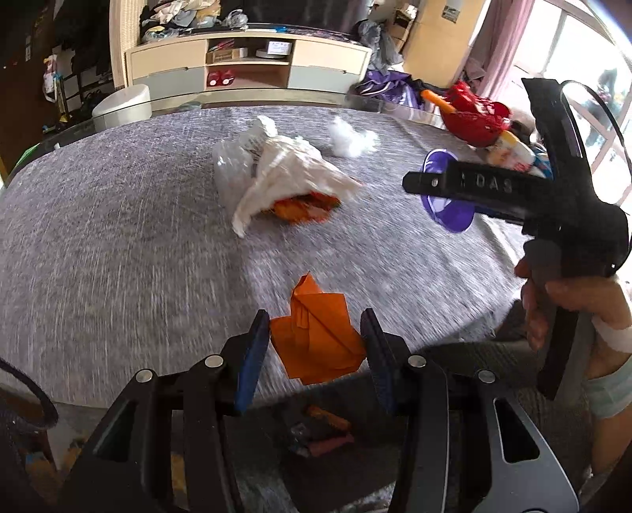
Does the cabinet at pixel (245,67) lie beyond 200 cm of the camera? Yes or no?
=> No.
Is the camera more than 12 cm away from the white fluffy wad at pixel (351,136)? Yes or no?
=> Yes.
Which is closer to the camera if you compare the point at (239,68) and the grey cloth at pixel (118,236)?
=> I'd say the grey cloth at pixel (118,236).
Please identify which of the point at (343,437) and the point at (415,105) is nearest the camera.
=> The point at (343,437) is the nearer one.
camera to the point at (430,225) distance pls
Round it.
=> The depth is 25 cm.
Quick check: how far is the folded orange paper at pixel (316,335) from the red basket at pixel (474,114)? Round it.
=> Straight line: 58 cm.
